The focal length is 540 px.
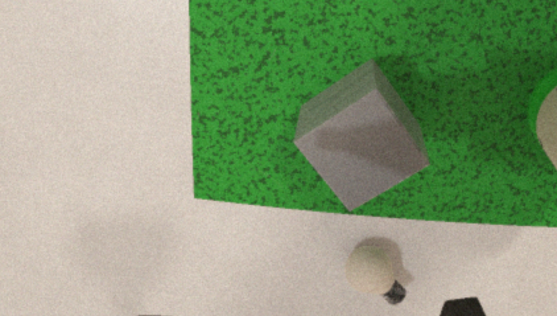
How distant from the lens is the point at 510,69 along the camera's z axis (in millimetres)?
234

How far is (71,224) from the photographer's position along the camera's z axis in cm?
30.9

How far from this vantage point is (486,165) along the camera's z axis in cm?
25.8

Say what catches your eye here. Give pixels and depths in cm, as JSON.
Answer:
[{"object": "cube", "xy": [360, 136], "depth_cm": 21.4}, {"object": "bulb", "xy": [374, 274], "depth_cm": 26.8}]

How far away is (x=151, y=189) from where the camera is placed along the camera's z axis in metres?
0.289

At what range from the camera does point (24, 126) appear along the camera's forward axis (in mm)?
281

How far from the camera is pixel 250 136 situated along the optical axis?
0.266 metres
